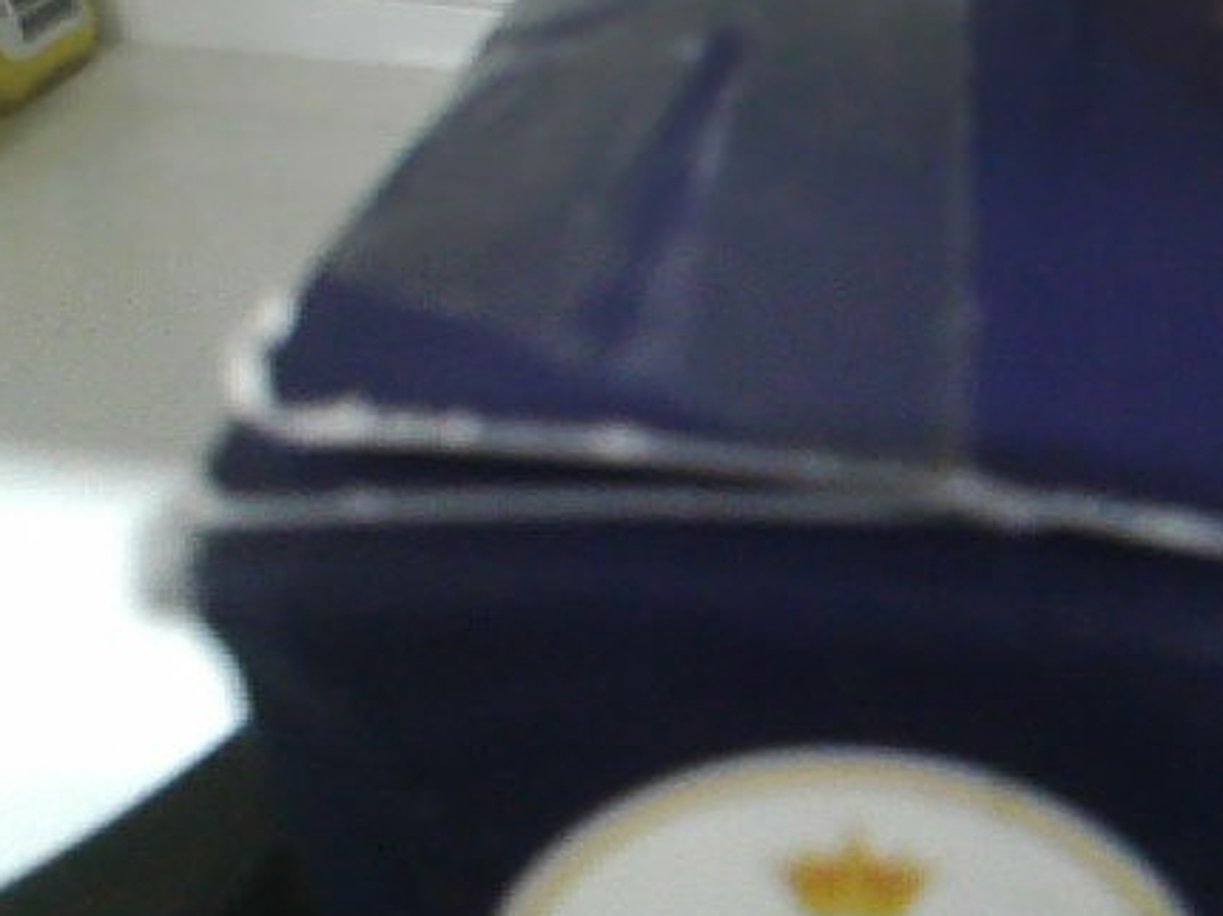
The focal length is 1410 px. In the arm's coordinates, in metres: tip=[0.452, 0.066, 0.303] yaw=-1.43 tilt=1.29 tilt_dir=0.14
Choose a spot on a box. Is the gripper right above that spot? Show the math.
Box: pixel (928, 354)
Where the gripper would land: (789, 688)
Offset right in the image ≈ 0.004 m
Offset up in the image ≈ -0.036 m, ignoring height (the point only appears above the landing spot because of the viewpoint)
Image right, in the arm's axes = (cos(yaw), sin(yaw)) = (cos(-1.43), sin(-1.43)) = (0.140, -0.990)
Image up, in the arm's axes = (-sin(yaw), cos(yaw)) = (0.990, 0.140)
Move = offset right × image right + offset up × image up = 0.004 × (0.140, -0.990) + (-0.036) × (0.990, 0.140) = (-0.035, -0.009) m
Target = tip + move = (0.452, 0.066) + (-0.035, -0.009) = (0.417, 0.057) m
Distance to move = √((-0.035)² + (-0.009)²) = 0.036 m
Lined up (within 0.02 m)? 0.036 ≥ 0.02, so no
